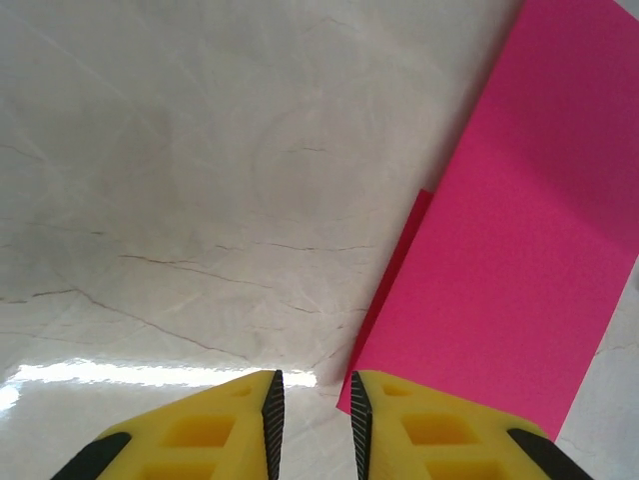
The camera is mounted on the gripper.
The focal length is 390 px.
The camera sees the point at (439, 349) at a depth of 0.164 m.
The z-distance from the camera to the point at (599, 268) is 0.186 m.
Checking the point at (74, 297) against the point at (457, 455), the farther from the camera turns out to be the point at (74, 297).
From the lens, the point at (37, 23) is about 0.095 m away.
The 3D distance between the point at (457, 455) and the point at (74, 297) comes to 0.105 m.
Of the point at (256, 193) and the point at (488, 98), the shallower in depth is the point at (256, 193).
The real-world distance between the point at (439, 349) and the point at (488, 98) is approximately 0.104 m.
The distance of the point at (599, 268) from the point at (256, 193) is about 0.169 m.
